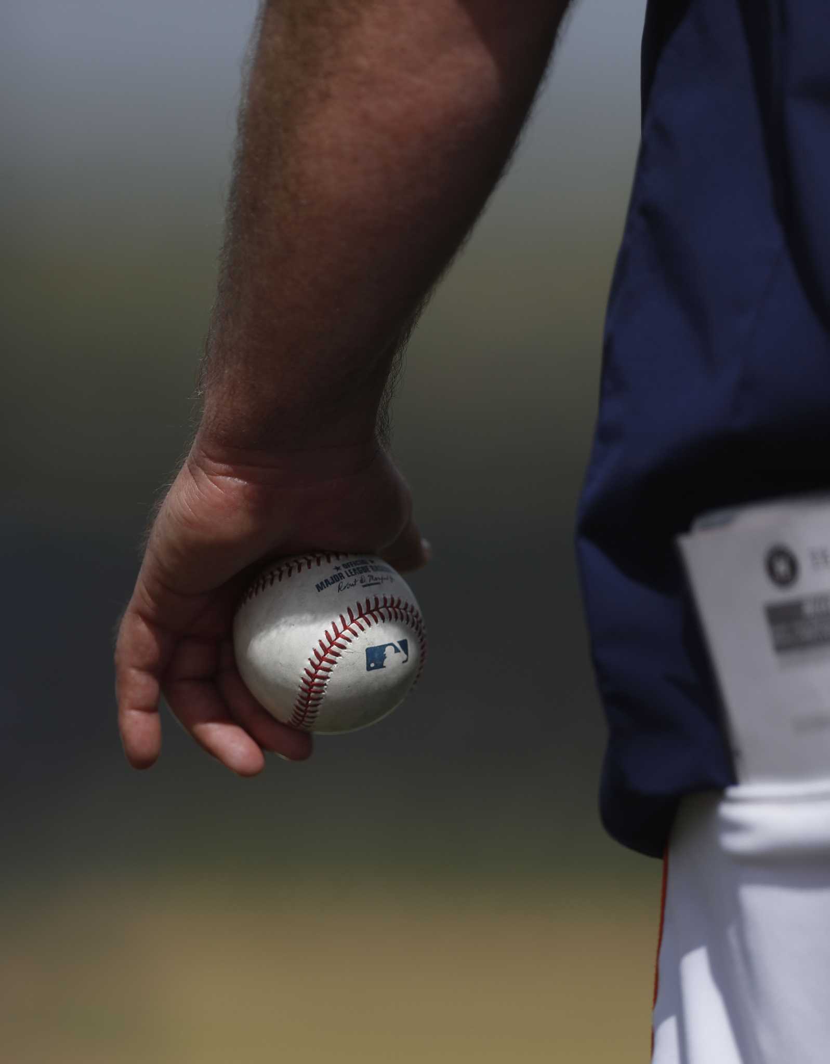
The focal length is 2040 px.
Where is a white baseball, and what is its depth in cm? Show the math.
Location: (329, 640)
Edge pixels: (233, 638), (424, 643)
Apparent size = √((424 - 233)² + (643 - 638)²) = 191 px
Real size ≈ 7.4 cm
Depth = focal length × real size / apparent size = 2040 × 7.4 / 191 = 79.0 cm
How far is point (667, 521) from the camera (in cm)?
57.2
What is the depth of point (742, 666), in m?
0.55
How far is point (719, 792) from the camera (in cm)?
56.8
